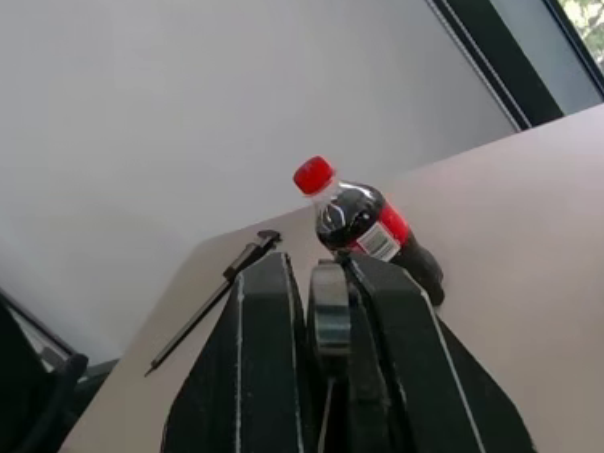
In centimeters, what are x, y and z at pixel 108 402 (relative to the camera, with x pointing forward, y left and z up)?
(75.5, 23.4, -21.4)

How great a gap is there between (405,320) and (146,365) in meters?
0.725

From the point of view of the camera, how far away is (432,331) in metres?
0.073

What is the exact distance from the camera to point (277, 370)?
68 millimetres

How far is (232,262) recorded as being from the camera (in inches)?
31.59

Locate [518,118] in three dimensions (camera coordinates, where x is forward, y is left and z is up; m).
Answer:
(0.809, -0.269, 0.136)

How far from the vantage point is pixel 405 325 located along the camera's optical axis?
74 millimetres

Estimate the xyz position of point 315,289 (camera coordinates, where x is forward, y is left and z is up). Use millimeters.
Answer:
(78, -2, -8)

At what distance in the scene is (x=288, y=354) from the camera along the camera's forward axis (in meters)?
0.070

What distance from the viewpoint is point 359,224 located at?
438 mm

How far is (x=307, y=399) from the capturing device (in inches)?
2.58

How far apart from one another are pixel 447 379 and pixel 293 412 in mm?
16

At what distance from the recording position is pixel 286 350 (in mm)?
70

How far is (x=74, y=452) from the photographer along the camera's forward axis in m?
0.721
